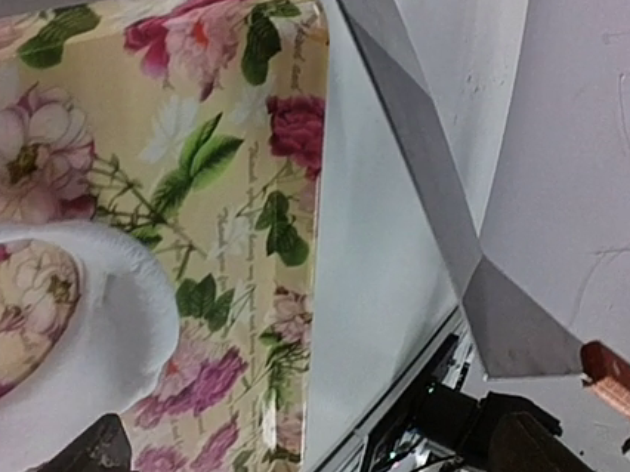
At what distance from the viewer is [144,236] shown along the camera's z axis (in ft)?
0.48

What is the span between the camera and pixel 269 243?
0.21m

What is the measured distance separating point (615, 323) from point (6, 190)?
2.071 feet

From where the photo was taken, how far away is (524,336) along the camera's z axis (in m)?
0.19

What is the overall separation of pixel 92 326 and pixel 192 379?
71 mm

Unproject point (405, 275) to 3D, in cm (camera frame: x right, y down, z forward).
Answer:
(7.1, 3.1, 38.8)

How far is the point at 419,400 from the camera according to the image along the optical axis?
0.50 m

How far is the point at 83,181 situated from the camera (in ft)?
0.40

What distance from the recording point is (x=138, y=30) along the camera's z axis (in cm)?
11.9

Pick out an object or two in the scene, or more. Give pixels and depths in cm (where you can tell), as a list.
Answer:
- floral mat (229, 123): 16.3 cm
- spatula (428, 190)
- holed dough (82, 345): 13.2 cm

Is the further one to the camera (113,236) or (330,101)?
(330,101)

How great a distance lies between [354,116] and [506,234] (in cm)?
41.0

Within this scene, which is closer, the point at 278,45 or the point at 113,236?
the point at 113,236

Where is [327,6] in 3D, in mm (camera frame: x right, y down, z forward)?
(5, -90, 184)

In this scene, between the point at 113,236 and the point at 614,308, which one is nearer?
the point at 113,236

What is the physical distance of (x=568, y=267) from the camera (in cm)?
55.0

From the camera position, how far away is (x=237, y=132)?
16.7 cm

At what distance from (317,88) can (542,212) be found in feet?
1.49
